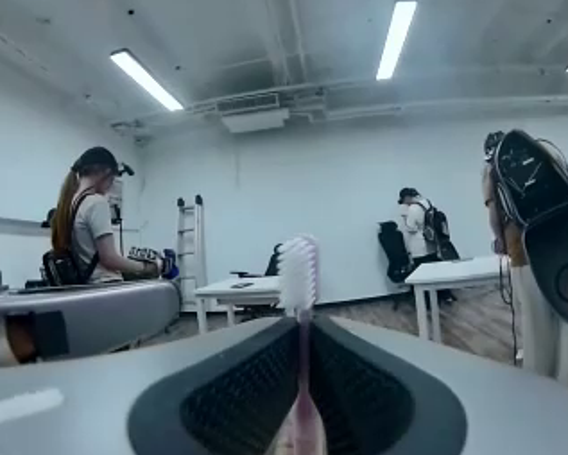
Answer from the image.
pixel [217, 280] vs pixel [466, 317] closest: pixel [466, 317]
closest between pixel [267, 131] and pixel [310, 94]: pixel [310, 94]
camera range to pixel [305, 6]: 8 feet
pixel [516, 120] camera distance: 11 feet
pixel [337, 17] z distance from camera: 8 feet
pixel [217, 280] → pixel [267, 131] length: 8 feet
range pixel [466, 317] to pixel [337, 17]: 12 feet
